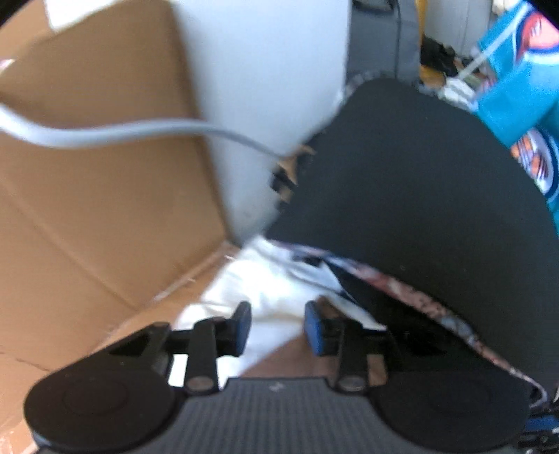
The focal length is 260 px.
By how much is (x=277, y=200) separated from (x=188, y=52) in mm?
164

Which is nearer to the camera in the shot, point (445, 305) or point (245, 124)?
point (445, 305)

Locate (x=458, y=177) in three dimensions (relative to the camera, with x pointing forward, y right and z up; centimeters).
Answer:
(11.4, 10.1, 3.8)

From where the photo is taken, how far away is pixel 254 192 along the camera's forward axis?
218 mm

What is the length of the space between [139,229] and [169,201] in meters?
0.027

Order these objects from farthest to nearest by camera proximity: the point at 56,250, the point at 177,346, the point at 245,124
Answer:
the point at 245,124 → the point at 56,250 → the point at 177,346

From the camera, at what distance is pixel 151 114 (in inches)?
4.20

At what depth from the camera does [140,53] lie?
0.260 ft

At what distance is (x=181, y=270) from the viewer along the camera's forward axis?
209 millimetres

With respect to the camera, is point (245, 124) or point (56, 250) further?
point (245, 124)

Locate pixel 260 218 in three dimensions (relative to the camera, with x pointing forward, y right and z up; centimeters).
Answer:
(24.7, -1.5, 2.7)

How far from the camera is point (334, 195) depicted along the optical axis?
0.446 ft

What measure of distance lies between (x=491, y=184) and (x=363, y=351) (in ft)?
0.416

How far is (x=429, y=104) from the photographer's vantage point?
0.513 ft

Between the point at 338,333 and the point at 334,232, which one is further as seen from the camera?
the point at 334,232

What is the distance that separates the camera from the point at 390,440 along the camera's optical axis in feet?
0.125

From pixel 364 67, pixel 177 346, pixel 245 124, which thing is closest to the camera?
pixel 177 346

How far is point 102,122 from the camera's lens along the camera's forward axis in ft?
0.296

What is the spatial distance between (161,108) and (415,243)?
138 mm

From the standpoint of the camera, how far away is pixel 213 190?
181 mm

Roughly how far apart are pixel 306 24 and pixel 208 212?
17.2cm

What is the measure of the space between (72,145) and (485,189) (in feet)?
0.706

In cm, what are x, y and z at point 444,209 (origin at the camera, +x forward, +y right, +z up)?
(10.6, 8.2, 1.8)
